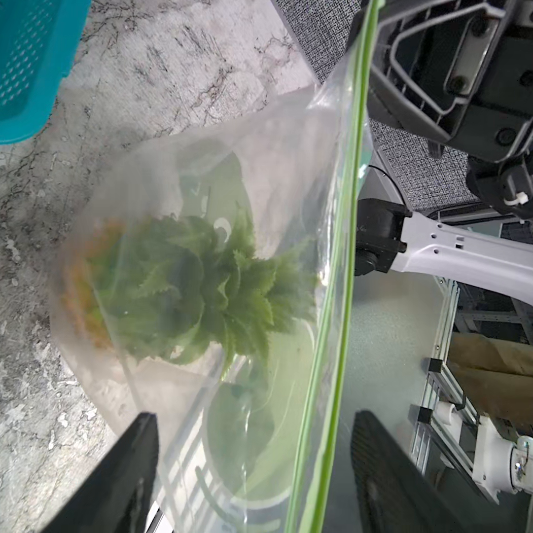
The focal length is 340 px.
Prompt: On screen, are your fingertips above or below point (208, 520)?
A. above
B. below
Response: A

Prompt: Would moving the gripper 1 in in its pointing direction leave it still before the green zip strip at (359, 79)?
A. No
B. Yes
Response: B

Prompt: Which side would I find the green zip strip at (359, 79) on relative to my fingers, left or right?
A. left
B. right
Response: B

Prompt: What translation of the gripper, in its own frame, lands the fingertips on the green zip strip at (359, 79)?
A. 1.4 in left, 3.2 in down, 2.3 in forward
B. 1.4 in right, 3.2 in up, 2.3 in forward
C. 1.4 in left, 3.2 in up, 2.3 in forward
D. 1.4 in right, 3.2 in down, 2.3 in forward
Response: B

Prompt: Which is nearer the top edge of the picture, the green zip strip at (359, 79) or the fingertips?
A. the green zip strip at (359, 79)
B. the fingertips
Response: A

